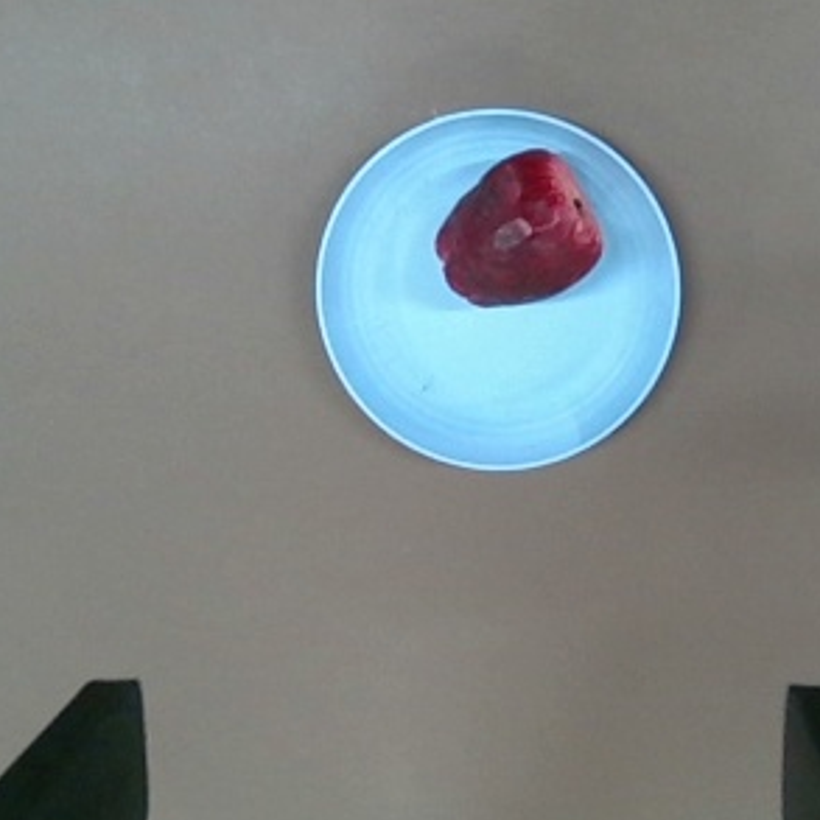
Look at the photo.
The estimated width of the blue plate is 201 mm.
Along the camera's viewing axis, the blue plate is 619 mm out.
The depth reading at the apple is 532 mm.
